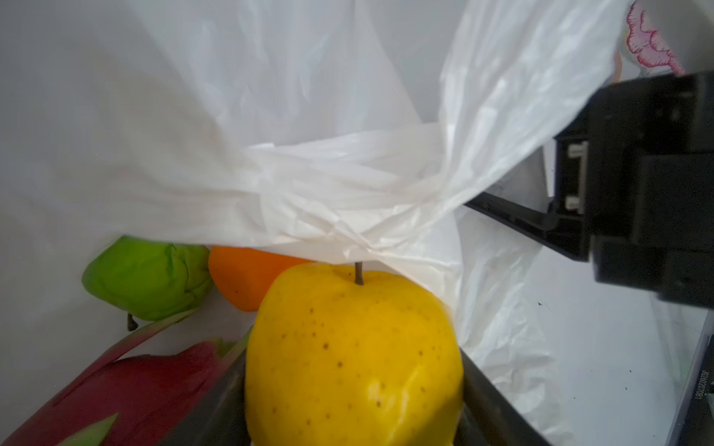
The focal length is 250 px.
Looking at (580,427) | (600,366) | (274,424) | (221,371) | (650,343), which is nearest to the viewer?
(274,424)

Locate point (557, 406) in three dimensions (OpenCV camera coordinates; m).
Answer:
(0.191, 0.163, 0.247)

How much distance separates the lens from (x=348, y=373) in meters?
0.062

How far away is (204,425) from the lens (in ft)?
0.200

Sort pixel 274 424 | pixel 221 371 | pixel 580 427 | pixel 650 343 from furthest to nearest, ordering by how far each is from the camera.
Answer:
pixel 650 343 > pixel 580 427 > pixel 221 371 > pixel 274 424

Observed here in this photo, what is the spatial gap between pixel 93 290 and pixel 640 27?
0.766 meters

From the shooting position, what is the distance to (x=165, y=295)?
5.74 inches

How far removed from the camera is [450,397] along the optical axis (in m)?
0.071

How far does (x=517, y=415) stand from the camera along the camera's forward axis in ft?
0.209

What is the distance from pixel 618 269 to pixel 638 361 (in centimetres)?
32.3

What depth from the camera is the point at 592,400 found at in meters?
0.259

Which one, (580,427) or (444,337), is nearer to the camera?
(444,337)

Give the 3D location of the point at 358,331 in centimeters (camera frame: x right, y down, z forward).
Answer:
(0.0, 2.6, 6.6)

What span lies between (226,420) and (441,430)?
2.27 inches

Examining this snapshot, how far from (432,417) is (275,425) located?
0.127 feet

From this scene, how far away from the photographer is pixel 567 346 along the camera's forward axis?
275 millimetres

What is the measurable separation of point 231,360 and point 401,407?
0.092m

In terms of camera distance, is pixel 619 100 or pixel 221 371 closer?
pixel 619 100

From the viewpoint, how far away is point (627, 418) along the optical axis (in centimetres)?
26.2

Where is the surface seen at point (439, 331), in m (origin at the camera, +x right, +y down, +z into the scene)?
(0.024, 0.029, 0.075)

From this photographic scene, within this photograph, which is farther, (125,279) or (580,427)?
(580,427)

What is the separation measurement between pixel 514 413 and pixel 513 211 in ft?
0.257

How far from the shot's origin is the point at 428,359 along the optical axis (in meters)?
0.068
